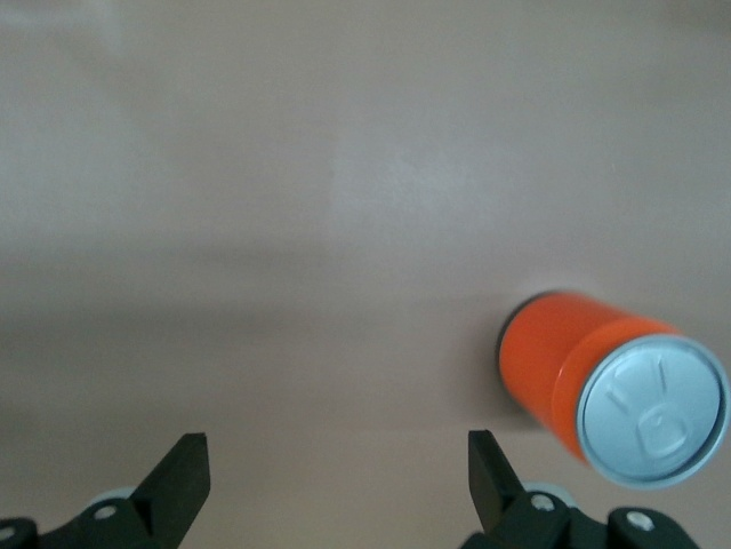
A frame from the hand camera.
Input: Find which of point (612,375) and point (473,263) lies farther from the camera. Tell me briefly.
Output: Point (473,263).
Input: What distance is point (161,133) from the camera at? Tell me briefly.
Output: Around 56.9 centimeters.
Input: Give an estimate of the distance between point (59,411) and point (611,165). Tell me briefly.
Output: Approximately 84.9 centimeters.
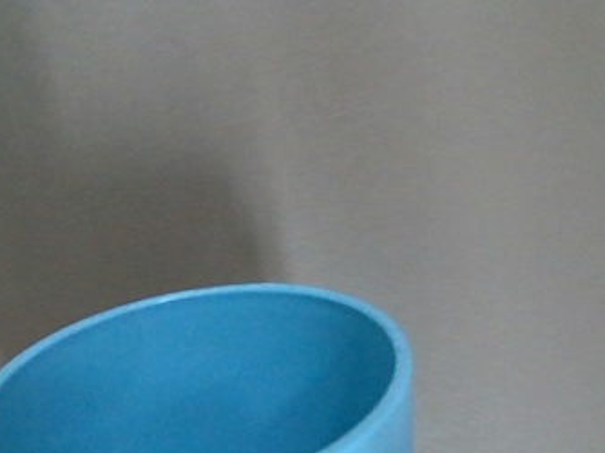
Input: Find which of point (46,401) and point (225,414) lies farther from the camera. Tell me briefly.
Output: Point (225,414).
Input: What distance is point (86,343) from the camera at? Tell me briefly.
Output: Around 14.6 centimeters.
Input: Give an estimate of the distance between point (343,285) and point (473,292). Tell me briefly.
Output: Approximately 4.2 centimeters.
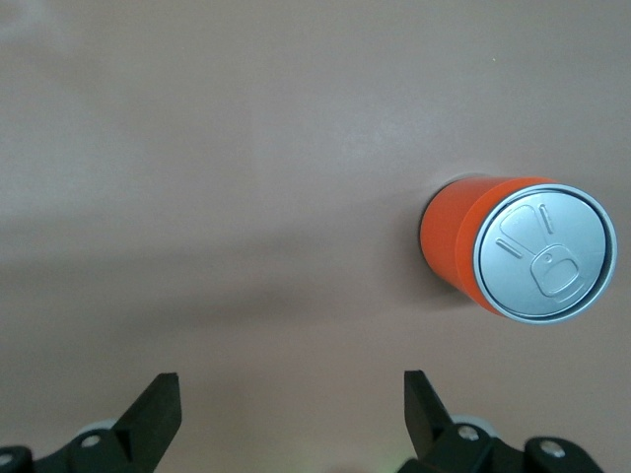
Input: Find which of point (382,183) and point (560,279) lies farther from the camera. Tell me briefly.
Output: Point (382,183).
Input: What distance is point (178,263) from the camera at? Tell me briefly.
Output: Around 64.7 centimeters.
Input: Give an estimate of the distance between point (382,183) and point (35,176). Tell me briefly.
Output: Approximately 57.1 centimeters.
